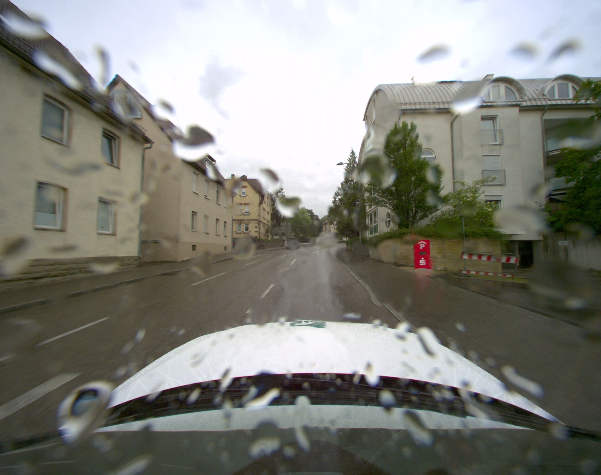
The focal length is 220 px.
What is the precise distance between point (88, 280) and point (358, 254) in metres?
18.0

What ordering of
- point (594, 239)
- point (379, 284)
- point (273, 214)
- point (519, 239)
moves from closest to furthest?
point (379, 284)
point (594, 239)
point (519, 239)
point (273, 214)

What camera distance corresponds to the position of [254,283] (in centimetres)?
776

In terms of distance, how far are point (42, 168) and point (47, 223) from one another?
1.86 metres

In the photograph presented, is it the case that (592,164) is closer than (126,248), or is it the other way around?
(126,248)

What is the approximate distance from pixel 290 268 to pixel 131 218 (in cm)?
839

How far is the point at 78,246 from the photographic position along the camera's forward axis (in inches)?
343

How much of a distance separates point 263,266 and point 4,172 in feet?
31.6

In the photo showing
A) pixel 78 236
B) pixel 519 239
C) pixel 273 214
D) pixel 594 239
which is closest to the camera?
pixel 78 236

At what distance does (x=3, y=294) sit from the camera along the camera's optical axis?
6304 mm

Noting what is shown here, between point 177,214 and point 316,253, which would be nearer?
point 177,214

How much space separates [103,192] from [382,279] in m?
12.1

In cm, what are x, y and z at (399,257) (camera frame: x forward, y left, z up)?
(1226, -517, -116)

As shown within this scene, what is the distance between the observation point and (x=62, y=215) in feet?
27.2

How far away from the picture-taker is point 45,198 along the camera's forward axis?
26.2ft

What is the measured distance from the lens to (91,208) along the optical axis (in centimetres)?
926

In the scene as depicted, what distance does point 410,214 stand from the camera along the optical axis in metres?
16.2

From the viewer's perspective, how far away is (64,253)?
8228mm

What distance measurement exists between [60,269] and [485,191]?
22455mm

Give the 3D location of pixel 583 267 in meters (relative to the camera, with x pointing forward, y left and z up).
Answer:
(13.41, -16.63, -1.86)

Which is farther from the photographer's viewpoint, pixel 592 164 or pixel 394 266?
pixel 592 164

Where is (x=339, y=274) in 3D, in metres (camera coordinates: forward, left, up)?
(9.72, -1.49, -1.62)

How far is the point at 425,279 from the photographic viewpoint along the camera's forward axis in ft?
25.9
